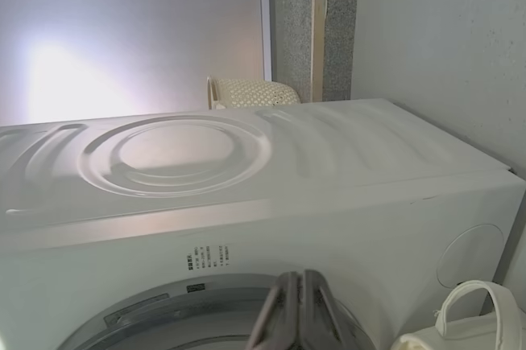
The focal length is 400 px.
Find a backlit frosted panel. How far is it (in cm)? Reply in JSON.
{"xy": [29, 34], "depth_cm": 98.5}
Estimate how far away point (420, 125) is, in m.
0.67
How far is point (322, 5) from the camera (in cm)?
87.3
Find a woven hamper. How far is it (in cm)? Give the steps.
Pixel: (250, 92)
Edges: (207, 93), (297, 93)
Size in pixels = 297 - 207 = 90 px
Actual size ≈ 22.2 cm
Depth = focal length × actual size / size in pixels = 400 × 22.2 / 90 = 98.7 cm
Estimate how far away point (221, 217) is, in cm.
41.0
